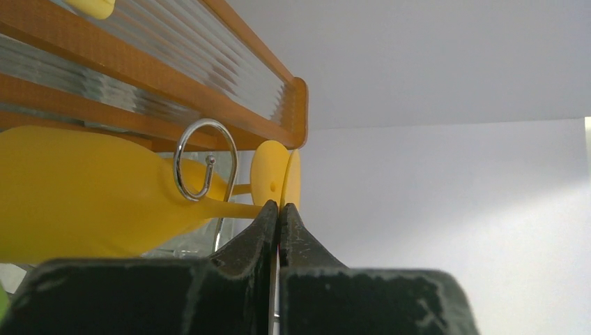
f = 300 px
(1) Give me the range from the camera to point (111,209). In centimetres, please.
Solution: 15.3 cm, roughly.
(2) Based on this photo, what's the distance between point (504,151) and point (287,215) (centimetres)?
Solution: Just about 80.1 cm.
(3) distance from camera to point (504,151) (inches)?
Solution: It's about 28.6 in away.
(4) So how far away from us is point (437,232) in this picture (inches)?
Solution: It's about 29.0 in away.
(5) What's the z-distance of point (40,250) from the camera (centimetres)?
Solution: That's 15.1 cm.
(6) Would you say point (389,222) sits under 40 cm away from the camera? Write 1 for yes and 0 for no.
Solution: 0
